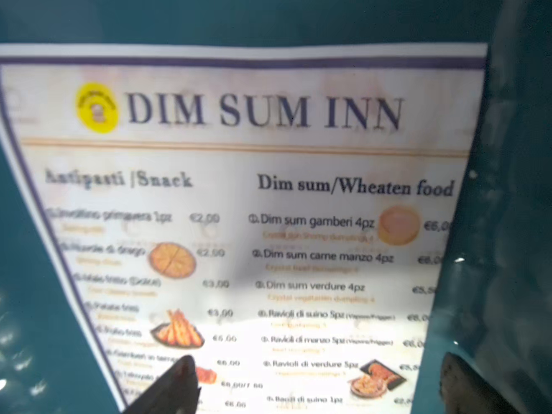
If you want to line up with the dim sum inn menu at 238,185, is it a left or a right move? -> left
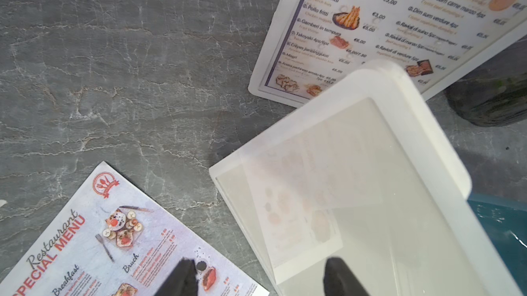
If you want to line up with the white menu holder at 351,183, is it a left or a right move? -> right
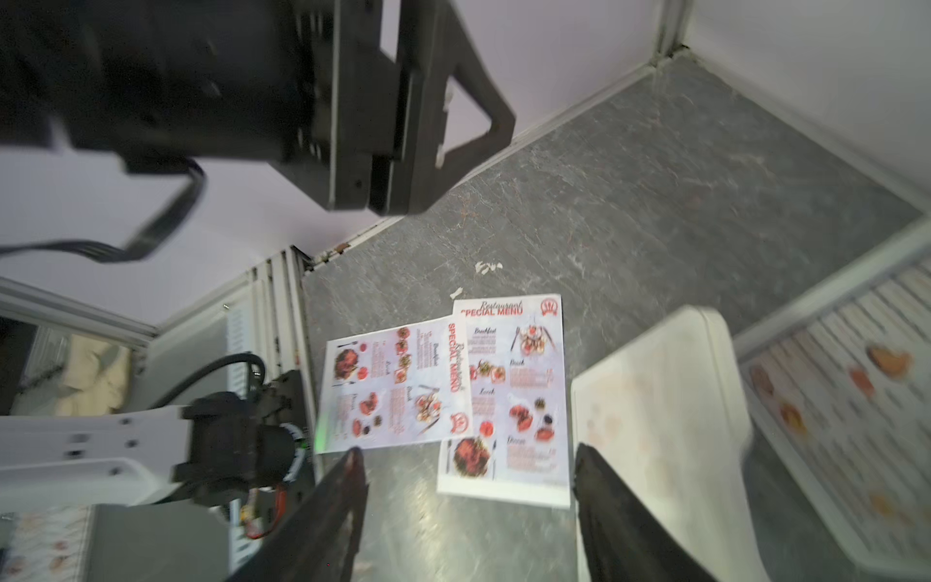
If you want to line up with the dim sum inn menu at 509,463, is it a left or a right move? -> right
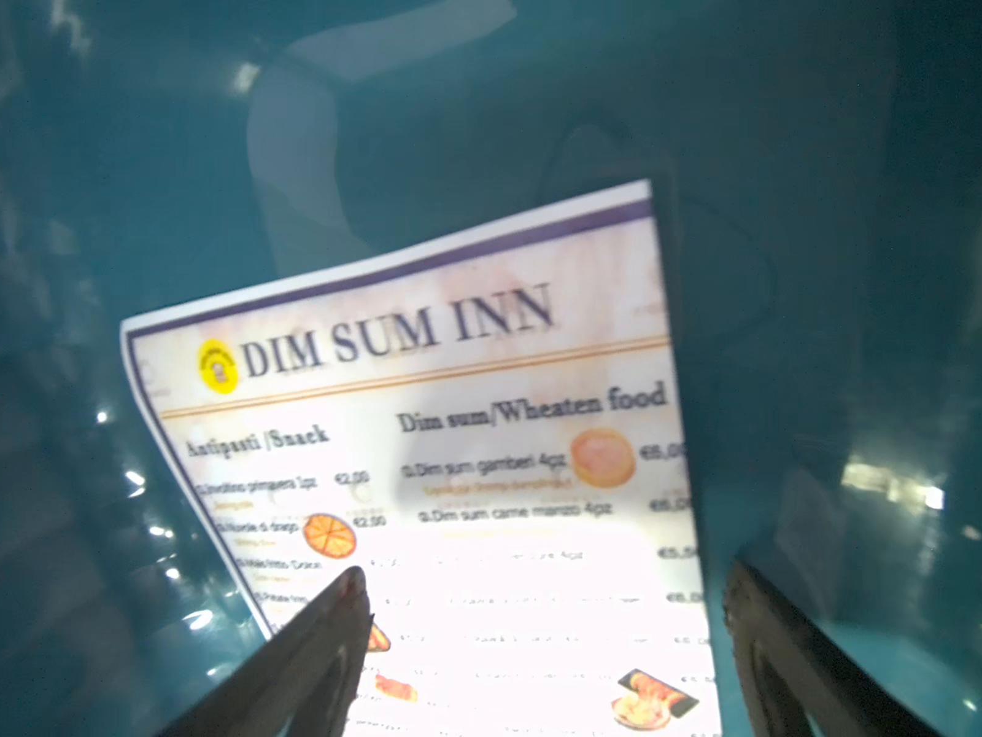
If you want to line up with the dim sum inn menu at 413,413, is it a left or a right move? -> left
